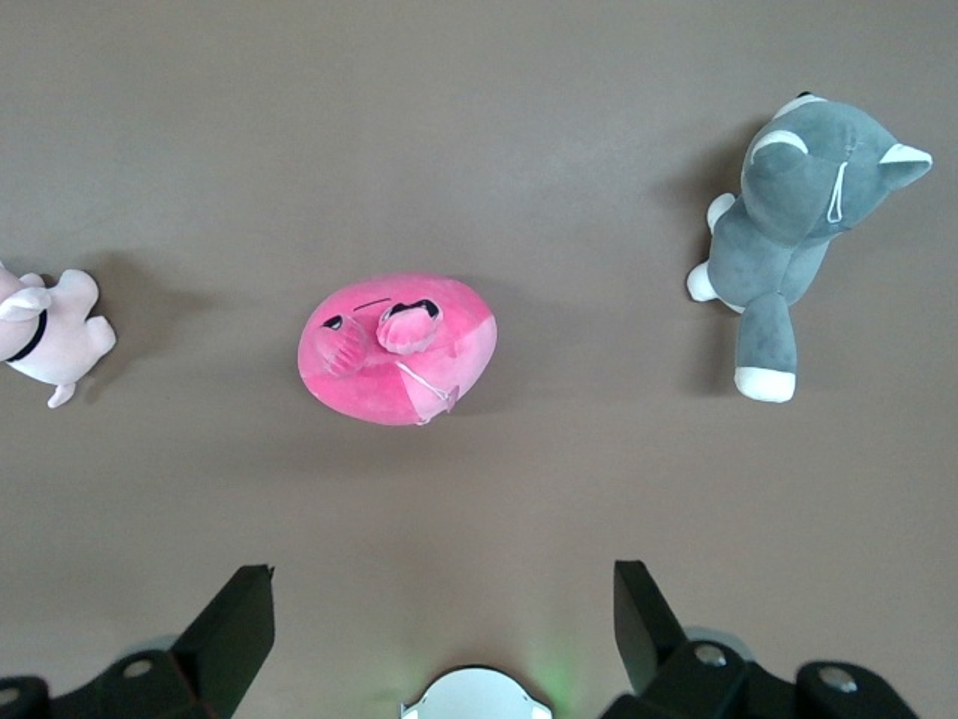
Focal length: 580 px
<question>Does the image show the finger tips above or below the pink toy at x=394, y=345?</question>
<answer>Below.</answer>
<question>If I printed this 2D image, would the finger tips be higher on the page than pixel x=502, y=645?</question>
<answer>Yes.</answer>
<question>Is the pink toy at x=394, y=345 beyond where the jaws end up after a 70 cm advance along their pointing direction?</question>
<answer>No.</answer>
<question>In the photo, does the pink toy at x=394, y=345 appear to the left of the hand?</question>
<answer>Yes.</answer>
